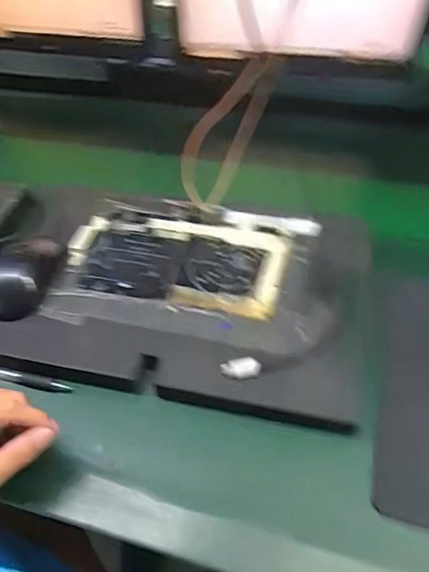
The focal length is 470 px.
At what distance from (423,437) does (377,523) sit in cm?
9.4

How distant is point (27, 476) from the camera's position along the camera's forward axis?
1.223ft

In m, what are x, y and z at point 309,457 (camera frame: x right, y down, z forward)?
(0.080, 0.146, 0.385)

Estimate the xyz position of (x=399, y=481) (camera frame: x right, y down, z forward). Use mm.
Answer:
(159, 169, 394)

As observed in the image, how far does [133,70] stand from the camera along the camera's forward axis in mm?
842

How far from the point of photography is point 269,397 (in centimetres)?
39.8

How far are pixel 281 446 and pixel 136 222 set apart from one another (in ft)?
0.985

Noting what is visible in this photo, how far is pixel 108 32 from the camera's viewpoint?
0.778 metres

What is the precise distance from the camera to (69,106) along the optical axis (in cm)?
83.9

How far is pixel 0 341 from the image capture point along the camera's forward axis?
44.2cm

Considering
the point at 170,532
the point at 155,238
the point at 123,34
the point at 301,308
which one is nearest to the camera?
the point at 170,532

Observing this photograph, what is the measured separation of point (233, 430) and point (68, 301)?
212mm

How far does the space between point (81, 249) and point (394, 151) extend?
50.6 centimetres

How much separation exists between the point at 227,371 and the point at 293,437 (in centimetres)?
8.1

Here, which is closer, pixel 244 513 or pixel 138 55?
pixel 244 513

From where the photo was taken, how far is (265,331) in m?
0.444

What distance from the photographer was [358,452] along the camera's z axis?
0.384 meters

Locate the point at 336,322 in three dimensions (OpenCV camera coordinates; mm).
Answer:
(114, 37, 447)

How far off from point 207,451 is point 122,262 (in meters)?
0.227

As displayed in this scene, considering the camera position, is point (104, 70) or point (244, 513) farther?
point (104, 70)

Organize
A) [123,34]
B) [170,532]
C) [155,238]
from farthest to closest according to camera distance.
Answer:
[123,34]
[155,238]
[170,532]

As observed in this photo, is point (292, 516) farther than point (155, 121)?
No

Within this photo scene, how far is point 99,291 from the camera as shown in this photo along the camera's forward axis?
48.3cm
